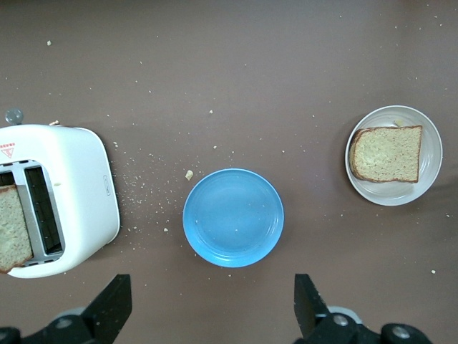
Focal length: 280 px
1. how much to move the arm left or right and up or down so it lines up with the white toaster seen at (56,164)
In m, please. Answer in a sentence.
Shift it 0.234 metres to the left and 0.058 metres up.
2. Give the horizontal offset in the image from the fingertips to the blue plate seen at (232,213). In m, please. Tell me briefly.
Just about 0.013 metres to the right.
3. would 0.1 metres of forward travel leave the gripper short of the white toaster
Yep.
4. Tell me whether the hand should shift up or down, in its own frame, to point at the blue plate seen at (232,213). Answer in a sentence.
In the gripper's own frame, pointing straight at the blue plate seen at (232,213) requires the gripper to move down.
